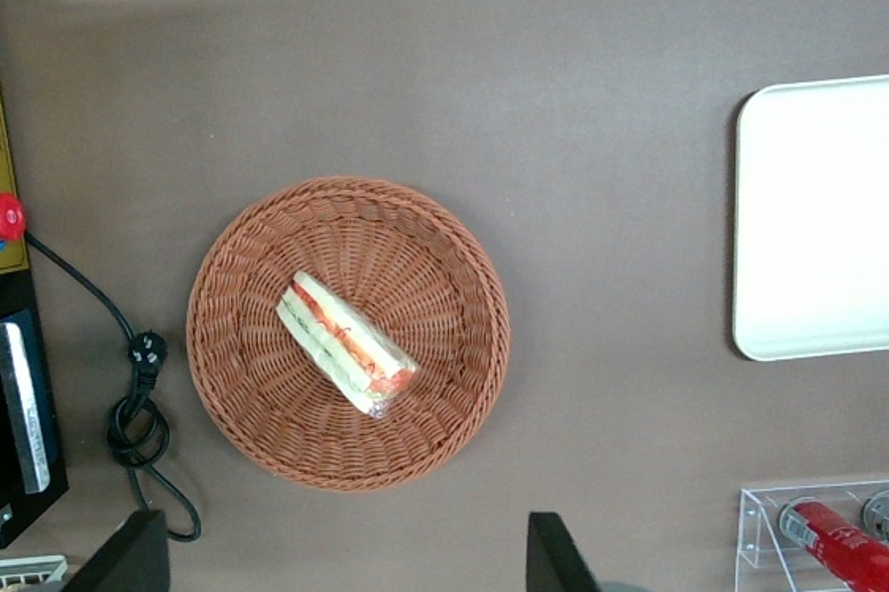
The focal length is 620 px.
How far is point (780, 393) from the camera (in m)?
0.64
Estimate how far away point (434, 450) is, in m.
0.59
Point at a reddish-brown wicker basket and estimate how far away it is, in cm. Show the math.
Position in the image: (378, 242)
Edge pixels: (187, 333), (510, 333)
Size in pixels = 510 − 187 = 323 px
Actual size ≈ 29.2 cm
Distance from the camera = focal length × actual size / size in pixels = 620 × 29.2 / 323 = 56.0 cm
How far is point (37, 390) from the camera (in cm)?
57.4
